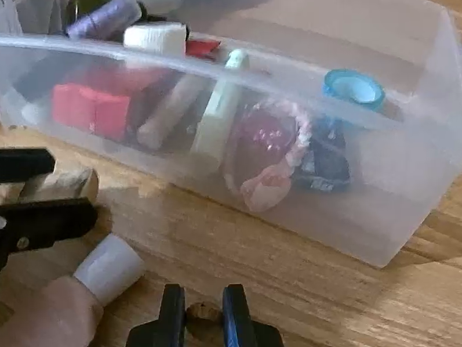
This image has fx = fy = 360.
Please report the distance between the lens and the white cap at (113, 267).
about 13.0 cm
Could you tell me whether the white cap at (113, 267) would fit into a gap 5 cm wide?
yes
